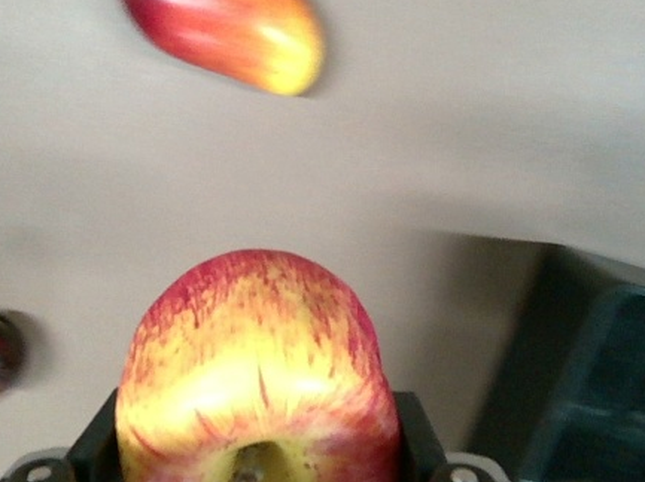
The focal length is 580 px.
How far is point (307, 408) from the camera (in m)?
0.116
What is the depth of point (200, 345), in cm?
12.1
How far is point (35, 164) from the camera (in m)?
0.372
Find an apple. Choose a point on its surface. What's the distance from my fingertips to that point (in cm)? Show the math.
Where the fingertips would meet: pixel (264, 432), depth ≈ 16.4 cm
Apple: pixel (258, 420), depth ≈ 11.5 cm
Forward = object depth - fingertip depth = 11.5 - 16.4 = -4.9 cm
Right of the fingertips ≈ 0.2 cm
Down from the fingertips ≈ -2.1 cm
Straight-line distance = √(forward² + right² + down²) = √((-4.9)² + 0.2² + (-2.1)²) = 5.3 cm
